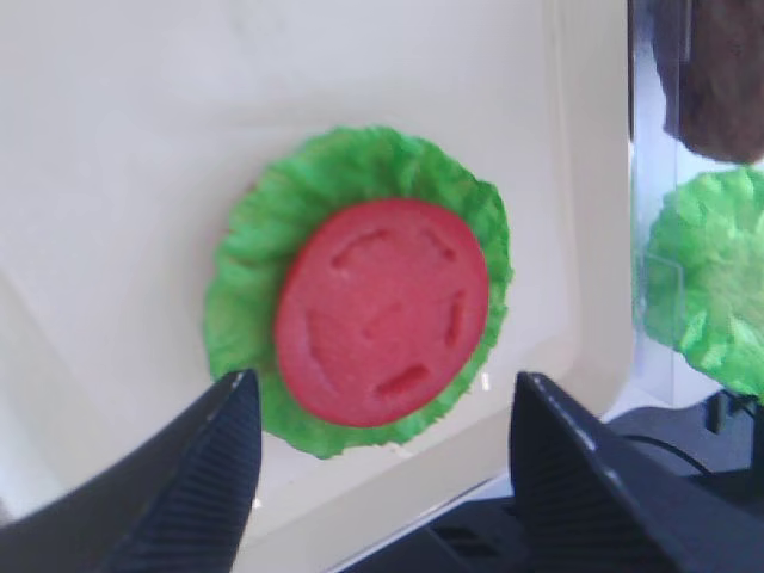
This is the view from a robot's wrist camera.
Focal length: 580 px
The green lettuce leaf located at column 343, row 167: lateral and vertical shift needed to align the TCP in centimetres? Leave out the unit. Positive means left and up.
+1.3, +3.0
how far in front of the tool tip is the green lettuce leaf located at column 343, row 167, along the approach
Use centimetres. Leave out the unit.
7.9
Checking: how far is the red tomato slice located at column 383, row 305 from my camera right now in centimetres? Leave out the unit.
19.1
